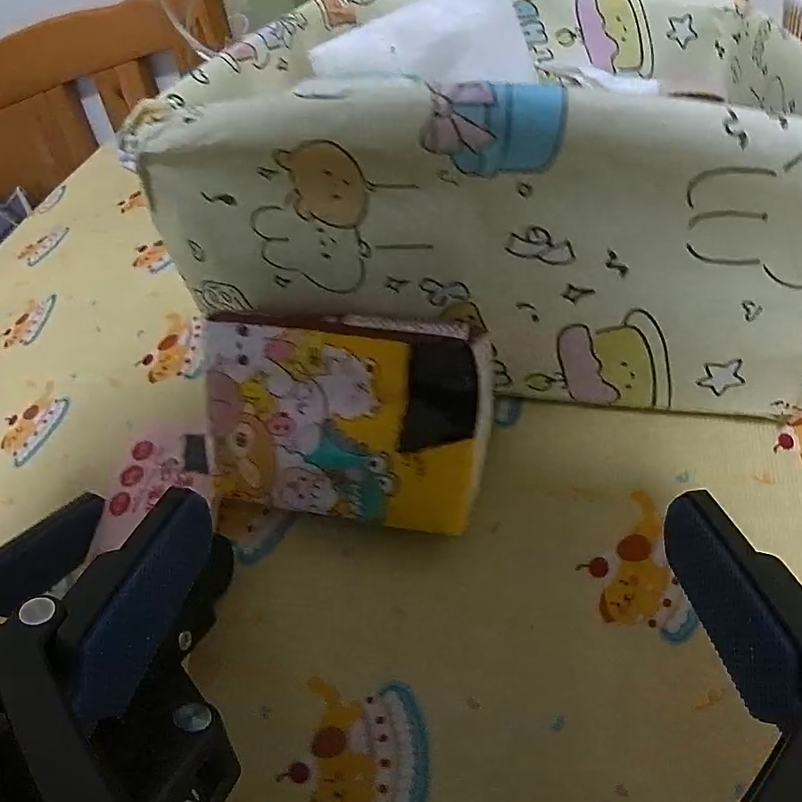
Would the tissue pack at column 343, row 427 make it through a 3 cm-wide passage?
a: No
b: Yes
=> a
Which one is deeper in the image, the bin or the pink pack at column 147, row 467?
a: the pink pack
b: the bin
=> a
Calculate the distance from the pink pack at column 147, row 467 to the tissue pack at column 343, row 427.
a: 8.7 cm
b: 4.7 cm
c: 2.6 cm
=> a
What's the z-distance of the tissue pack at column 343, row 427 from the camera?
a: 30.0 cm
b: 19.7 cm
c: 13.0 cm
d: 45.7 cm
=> c
